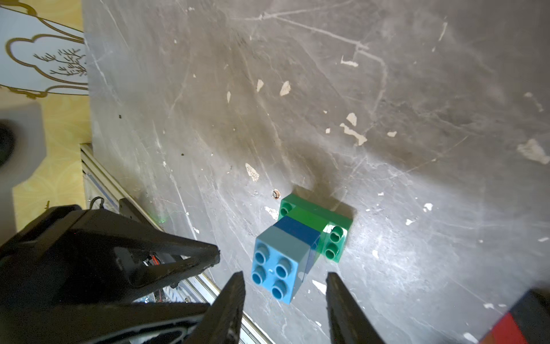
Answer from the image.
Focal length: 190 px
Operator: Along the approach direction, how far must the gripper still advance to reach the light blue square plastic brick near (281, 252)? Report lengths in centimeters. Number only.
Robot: 2.3
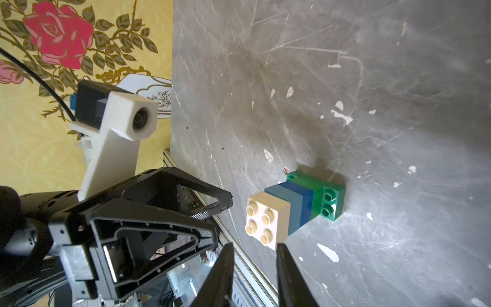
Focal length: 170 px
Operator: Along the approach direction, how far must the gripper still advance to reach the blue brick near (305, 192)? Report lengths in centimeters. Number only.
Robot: 7.0
